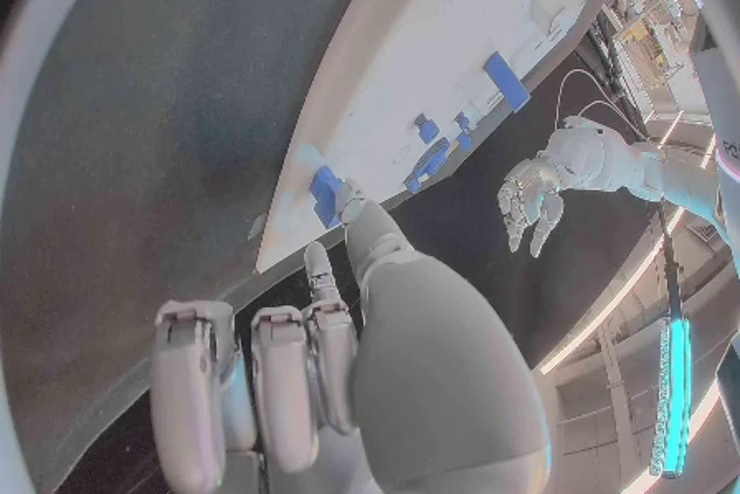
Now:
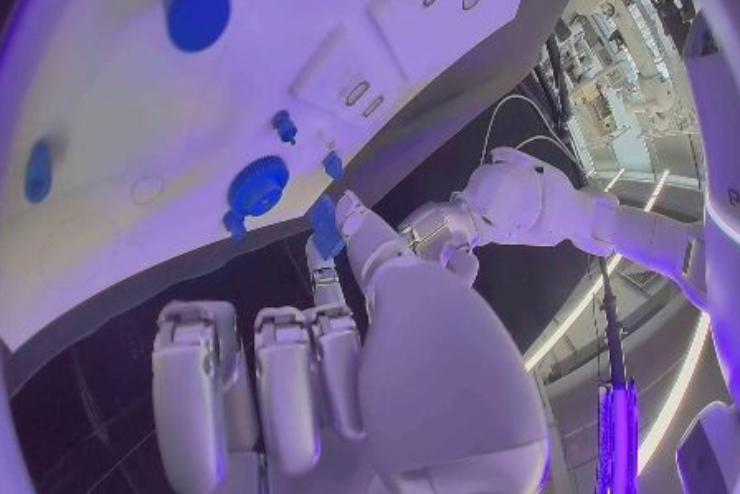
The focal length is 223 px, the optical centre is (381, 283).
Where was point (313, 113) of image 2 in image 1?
[468, 109]
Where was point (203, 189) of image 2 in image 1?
[412, 156]
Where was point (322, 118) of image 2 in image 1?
[470, 111]
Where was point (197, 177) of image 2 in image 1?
[415, 148]
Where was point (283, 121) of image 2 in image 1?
[461, 116]
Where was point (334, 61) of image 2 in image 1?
[492, 84]
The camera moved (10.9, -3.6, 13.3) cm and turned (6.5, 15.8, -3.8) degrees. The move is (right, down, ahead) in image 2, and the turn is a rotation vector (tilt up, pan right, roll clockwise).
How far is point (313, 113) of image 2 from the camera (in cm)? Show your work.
In image 1: (468, 109)
Lens distortion: too large to triangulate
Depth ≈ 16.0 cm
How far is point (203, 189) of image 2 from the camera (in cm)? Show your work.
In image 1: (412, 156)
Lens distortion: too large to triangulate
Depth ≈ 13.4 cm
